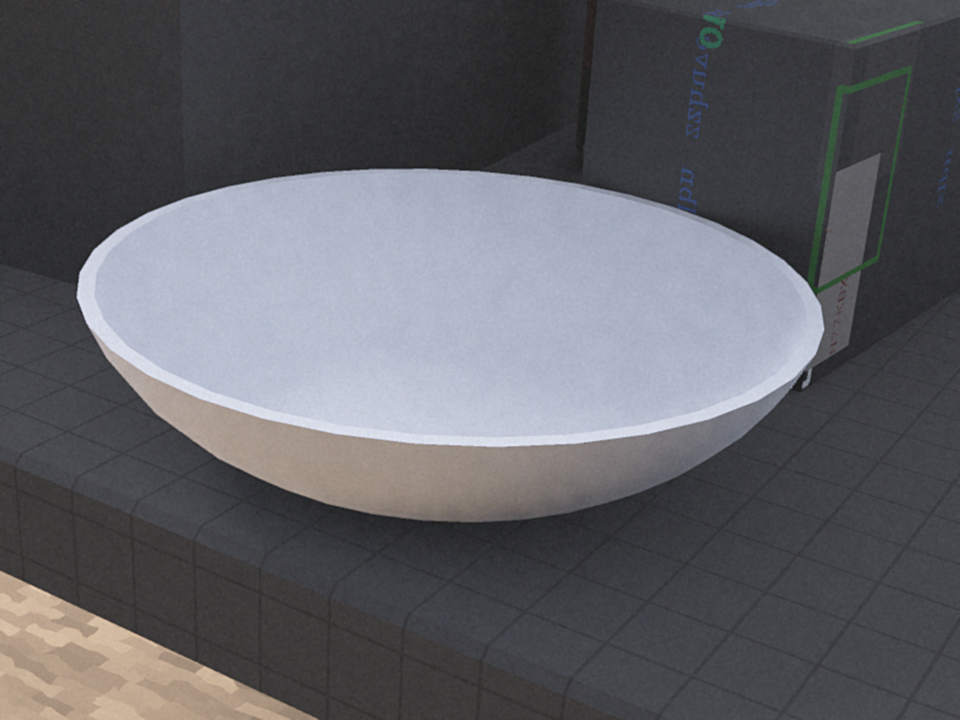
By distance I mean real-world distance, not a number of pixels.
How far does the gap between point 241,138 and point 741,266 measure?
0.123m

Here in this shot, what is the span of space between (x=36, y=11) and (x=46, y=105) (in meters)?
0.022

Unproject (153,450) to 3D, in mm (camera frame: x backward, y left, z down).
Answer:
(-294, 64, 18)

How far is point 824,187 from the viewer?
317 millimetres

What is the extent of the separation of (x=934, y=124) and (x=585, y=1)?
0.194 metres

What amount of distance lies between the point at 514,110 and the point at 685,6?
161 mm

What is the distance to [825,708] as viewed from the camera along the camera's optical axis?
0.756 ft

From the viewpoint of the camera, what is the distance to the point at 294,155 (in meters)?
0.380

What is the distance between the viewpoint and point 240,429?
9.42 inches

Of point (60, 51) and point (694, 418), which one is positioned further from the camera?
point (60, 51)

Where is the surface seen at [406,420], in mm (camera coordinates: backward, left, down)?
(-303, 15, 12)

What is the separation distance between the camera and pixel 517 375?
326mm

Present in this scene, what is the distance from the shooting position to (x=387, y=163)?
1.387ft

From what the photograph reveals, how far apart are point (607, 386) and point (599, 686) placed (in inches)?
3.98

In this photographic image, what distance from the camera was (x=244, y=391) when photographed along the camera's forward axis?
30.7cm

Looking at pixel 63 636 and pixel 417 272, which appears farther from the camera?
pixel 63 636

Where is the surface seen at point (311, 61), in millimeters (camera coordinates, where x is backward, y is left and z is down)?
(-377, 42, -74)

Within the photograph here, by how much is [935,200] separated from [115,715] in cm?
111.5

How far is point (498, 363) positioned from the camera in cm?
33.1

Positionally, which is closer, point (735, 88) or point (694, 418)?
point (694, 418)

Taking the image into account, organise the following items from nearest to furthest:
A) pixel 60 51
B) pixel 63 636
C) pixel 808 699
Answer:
pixel 808 699 → pixel 60 51 → pixel 63 636

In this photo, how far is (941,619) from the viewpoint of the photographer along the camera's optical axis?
25.5cm

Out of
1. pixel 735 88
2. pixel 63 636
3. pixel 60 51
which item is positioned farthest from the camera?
pixel 63 636
